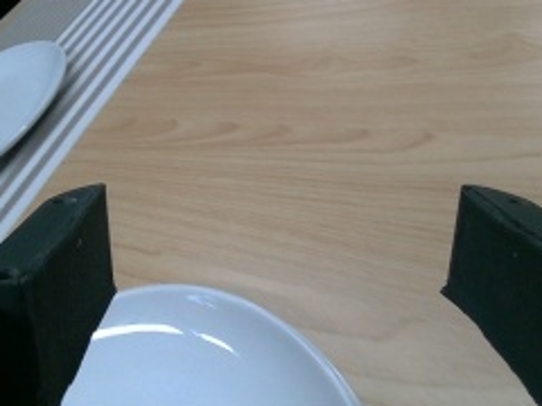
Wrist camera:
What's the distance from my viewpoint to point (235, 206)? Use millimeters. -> 265
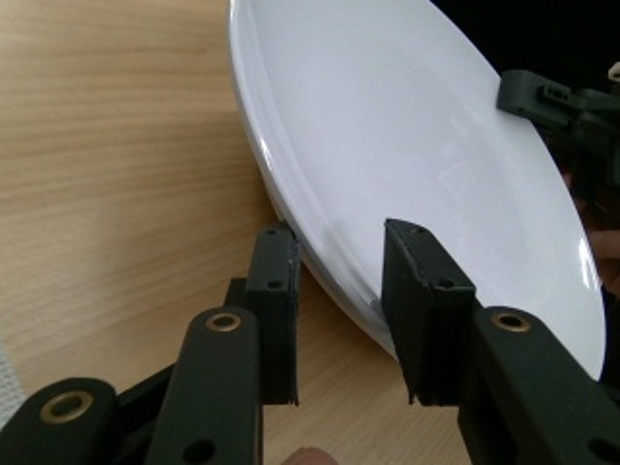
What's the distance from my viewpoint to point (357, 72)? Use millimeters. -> 195
